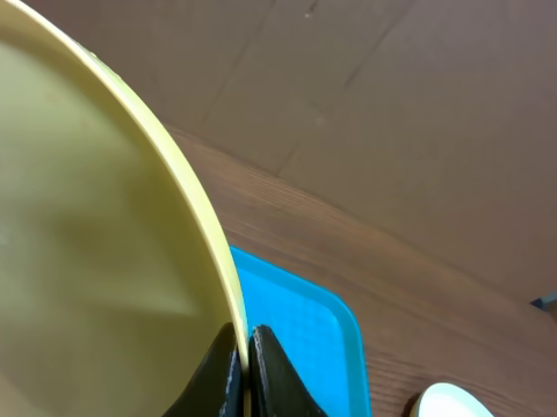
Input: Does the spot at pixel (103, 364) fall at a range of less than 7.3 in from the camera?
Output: Yes
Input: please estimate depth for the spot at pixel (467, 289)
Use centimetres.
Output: Roughly 75.2 cm
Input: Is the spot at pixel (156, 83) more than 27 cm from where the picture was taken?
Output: Yes
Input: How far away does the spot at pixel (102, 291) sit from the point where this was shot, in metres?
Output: Roughly 0.109 m
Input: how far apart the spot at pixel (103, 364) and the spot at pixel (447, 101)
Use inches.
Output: Roughly 22.9 in
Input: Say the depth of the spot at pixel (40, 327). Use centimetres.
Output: Roughly 11.7 cm
